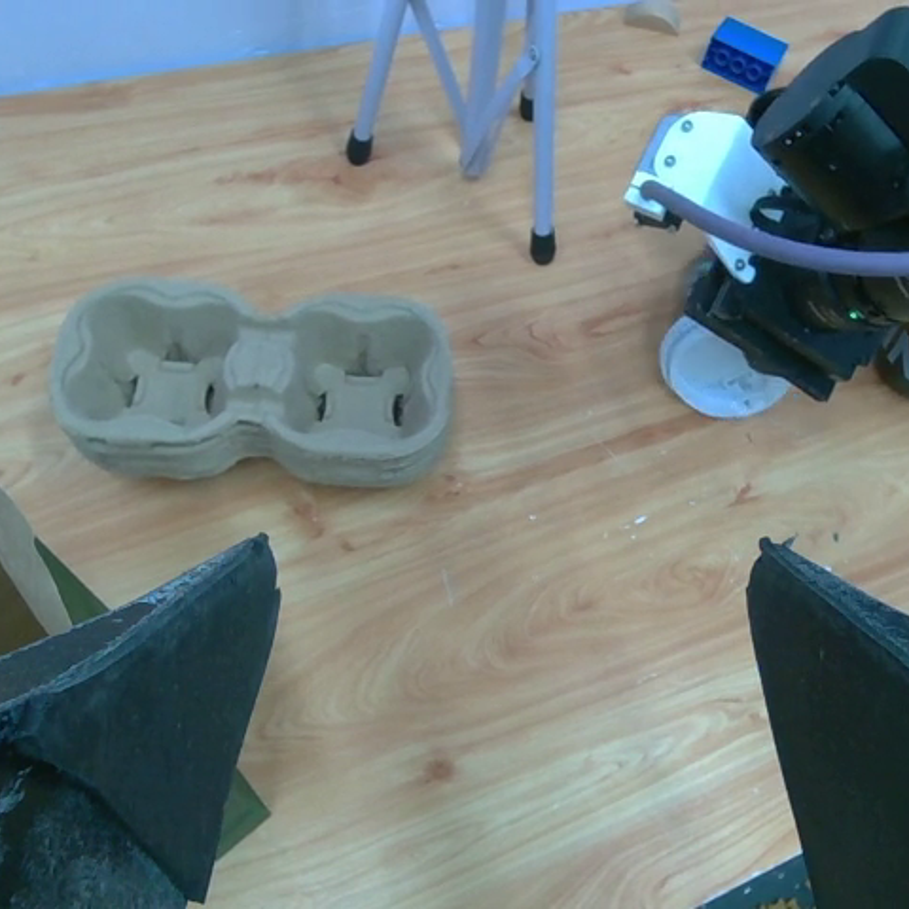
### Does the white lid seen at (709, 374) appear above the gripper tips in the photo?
Yes

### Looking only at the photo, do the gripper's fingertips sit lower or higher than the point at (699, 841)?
Higher

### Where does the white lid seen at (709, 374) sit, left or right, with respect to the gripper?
Right

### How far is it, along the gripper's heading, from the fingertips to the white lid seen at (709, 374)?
About 0.310 m

